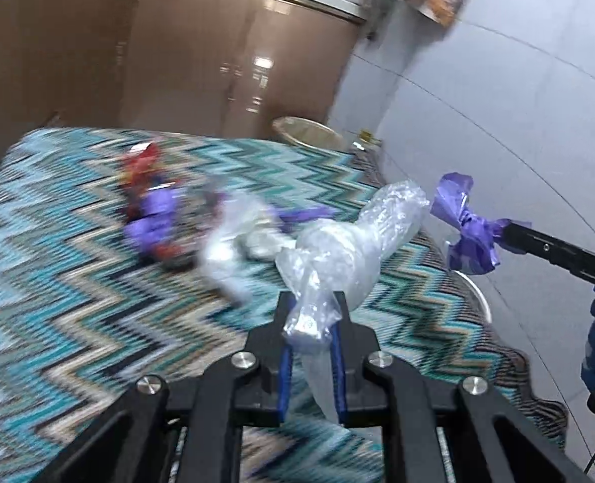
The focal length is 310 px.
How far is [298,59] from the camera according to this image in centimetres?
109.0

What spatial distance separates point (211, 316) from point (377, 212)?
0.156 metres

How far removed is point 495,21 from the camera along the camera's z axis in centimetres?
60.6

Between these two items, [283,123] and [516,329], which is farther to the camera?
[283,123]

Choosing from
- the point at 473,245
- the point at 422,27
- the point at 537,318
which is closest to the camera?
the point at 473,245

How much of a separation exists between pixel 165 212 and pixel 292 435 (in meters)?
0.217

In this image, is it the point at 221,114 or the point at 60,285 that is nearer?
the point at 60,285

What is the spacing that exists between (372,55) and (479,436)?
123.5cm

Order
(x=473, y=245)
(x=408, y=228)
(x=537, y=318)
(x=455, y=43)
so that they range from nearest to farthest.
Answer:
(x=408, y=228) → (x=473, y=245) → (x=537, y=318) → (x=455, y=43)

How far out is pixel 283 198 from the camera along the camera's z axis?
39.3 centimetres

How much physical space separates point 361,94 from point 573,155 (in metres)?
0.823

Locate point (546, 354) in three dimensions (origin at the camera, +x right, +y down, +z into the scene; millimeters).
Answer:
(596, 291, 532)

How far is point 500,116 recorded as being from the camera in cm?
66.6

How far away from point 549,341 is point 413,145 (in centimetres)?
79.0

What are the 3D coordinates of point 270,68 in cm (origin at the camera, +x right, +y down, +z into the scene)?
(-11.5, -68.5, 109.3)

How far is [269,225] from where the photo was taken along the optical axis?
0.293 metres

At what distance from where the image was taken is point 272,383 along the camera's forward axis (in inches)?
3.05

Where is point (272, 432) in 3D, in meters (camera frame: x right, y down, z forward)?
(-0.019, 0.133, 0.184)

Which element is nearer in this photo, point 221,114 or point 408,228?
point 408,228

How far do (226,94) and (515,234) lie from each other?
1.199 m

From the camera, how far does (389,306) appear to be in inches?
12.27

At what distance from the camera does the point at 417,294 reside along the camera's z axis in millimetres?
335

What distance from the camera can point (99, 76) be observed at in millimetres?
712
